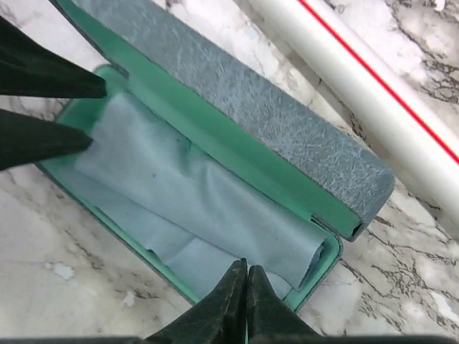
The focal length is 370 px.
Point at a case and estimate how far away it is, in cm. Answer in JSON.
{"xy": [308, 166], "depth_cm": 10.3}
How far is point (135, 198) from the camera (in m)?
0.187
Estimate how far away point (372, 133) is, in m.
0.185
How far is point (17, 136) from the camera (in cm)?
15.5
